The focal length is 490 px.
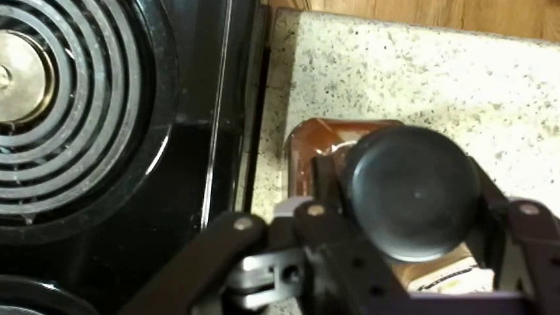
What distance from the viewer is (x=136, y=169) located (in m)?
0.338

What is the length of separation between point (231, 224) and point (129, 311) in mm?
33

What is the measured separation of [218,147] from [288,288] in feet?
0.719

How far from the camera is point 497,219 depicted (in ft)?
0.422

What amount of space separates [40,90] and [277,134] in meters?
0.168

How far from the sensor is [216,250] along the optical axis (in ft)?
0.360

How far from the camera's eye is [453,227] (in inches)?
5.48

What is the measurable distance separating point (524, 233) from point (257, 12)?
9.63 inches

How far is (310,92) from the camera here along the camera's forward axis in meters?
0.379

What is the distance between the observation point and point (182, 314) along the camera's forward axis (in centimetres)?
9.1

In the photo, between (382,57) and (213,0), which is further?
(382,57)

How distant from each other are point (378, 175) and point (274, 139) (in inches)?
9.73

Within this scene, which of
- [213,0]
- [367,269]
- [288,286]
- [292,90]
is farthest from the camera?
[292,90]

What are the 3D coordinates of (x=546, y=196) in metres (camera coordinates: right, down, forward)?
(0.210, 0.031, 0.372)

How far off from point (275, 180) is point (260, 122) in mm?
48

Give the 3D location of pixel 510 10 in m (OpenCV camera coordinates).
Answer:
(0.555, -0.355, 1.129)

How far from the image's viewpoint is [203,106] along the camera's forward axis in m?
0.331

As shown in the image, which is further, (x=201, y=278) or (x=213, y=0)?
(x=213, y=0)

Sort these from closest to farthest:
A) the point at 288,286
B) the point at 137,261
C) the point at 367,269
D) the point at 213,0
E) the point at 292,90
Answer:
the point at 367,269 < the point at 288,286 < the point at 213,0 < the point at 137,261 < the point at 292,90

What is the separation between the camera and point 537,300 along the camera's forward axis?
0.280 ft

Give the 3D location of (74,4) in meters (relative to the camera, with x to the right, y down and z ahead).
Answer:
(-0.135, -0.101, 0.324)

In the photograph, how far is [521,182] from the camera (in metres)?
0.373

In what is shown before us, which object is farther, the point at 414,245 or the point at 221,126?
the point at 221,126
